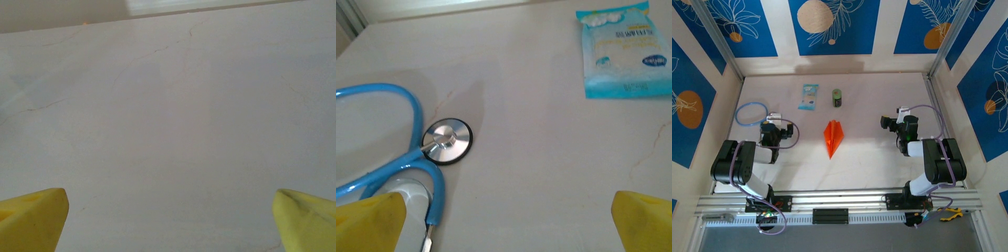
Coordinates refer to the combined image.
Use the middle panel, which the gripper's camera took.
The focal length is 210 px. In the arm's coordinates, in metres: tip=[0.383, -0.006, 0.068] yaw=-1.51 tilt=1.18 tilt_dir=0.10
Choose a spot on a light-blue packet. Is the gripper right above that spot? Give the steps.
Light-blue packet: pixel (625, 52)
Spot straight below the gripper: (515, 235)
Error right in the picture ≈ 0.132 m
Error up in the picture ≈ 0.180 m
Picture right, in the arm's axes = (cos(yaw), sin(yaw)) = (cos(-1.51), sin(-1.51)) = (0.061, -0.998)
Picture up, in the arm's axes = (-sin(yaw), cos(yaw)) = (0.998, 0.061)
Move = error right × picture right + error up × picture up = 0.132 × (0.061, -0.998) + 0.180 × (0.998, 0.061) = (0.188, -0.121) m
Target = tip + move = (0.383, -0.006) + (0.188, -0.121) = (0.571, -0.127) m
Length of the move = √(0.188² + (-0.121)²) = 0.224 m
Lined up (within 0.02 m)? 0.224 ≥ 0.02, so no
